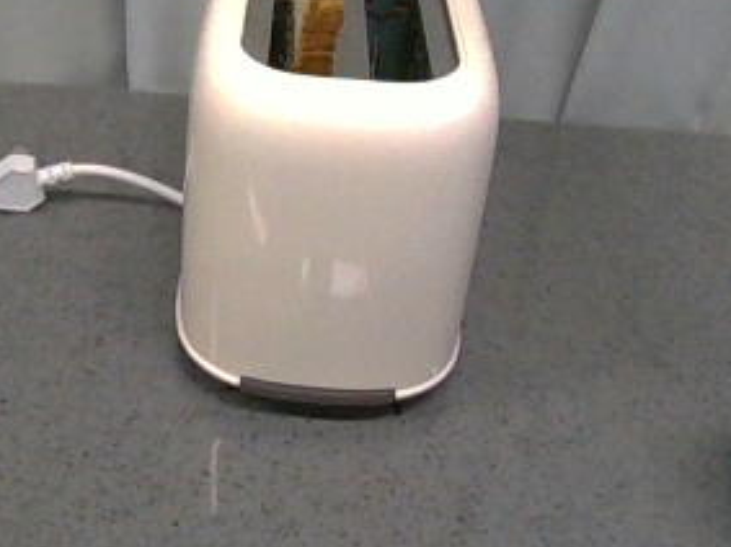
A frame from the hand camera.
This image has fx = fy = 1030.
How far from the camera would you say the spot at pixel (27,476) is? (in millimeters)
around 435 millimeters
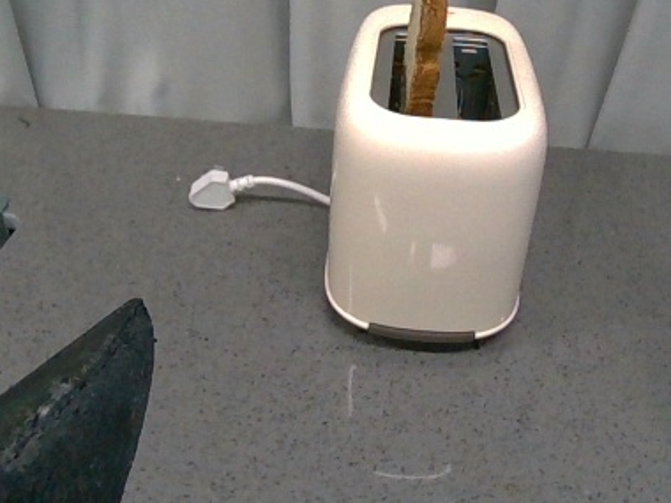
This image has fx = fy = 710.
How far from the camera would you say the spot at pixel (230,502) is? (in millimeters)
around 391 millimeters
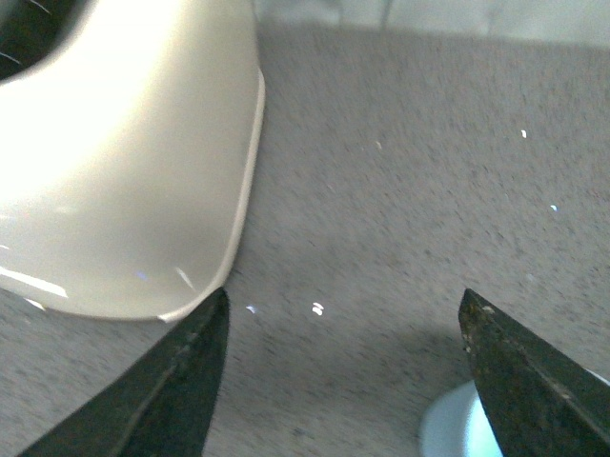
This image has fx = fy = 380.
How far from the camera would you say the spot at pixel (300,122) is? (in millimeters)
around 332 millimeters
